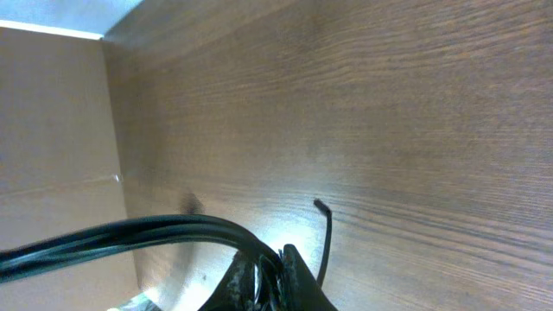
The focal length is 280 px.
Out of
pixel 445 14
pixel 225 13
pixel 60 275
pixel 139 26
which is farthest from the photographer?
pixel 60 275

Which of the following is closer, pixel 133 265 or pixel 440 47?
pixel 440 47

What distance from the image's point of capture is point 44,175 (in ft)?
2.458

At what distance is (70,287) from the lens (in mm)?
795

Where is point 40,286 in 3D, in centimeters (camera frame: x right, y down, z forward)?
(-63.0, 35.5, 74.9)

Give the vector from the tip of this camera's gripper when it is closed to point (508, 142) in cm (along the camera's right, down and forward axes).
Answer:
(18.4, -4.5, 12.2)

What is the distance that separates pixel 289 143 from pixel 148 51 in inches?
17.80

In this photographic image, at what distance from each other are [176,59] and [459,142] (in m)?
0.498

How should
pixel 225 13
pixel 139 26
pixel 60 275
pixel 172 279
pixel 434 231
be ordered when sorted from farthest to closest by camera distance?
pixel 60 275
pixel 172 279
pixel 139 26
pixel 225 13
pixel 434 231

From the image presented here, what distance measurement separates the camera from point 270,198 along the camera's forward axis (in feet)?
1.369

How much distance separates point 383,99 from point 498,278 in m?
0.185

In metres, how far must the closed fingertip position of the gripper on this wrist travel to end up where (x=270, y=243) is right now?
0.353

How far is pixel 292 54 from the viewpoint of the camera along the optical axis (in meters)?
0.351

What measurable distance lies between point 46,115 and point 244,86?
66.0 centimetres

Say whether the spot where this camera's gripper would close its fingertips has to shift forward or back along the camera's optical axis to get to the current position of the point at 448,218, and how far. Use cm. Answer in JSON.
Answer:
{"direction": "forward", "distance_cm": 16.0}

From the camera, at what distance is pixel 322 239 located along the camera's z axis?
359mm

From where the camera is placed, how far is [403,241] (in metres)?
0.286

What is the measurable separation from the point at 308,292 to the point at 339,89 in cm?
28.0

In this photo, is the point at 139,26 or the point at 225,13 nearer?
the point at 225,13

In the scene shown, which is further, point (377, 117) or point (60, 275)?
point (60, 275)

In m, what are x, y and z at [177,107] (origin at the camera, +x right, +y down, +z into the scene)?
(-0.196, -0.096, 0.570)

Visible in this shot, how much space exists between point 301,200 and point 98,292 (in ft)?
2.693

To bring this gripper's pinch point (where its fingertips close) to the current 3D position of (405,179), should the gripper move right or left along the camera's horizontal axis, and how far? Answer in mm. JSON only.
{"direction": "right", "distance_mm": 130}

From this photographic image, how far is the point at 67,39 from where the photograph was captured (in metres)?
0.781

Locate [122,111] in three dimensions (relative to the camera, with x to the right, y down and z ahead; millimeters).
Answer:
(-433, -125, 795)

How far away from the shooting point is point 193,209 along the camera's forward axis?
581 mm

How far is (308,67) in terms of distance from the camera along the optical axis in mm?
338
